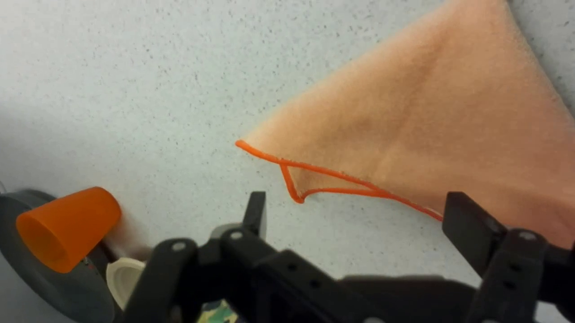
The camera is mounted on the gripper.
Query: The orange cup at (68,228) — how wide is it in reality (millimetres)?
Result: 67 millimetres
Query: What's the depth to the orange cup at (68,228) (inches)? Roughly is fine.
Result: 13 inches
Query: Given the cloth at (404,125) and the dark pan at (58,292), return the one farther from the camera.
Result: The dark pan
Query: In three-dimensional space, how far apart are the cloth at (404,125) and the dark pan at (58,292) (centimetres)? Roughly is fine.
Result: 60 centimetres
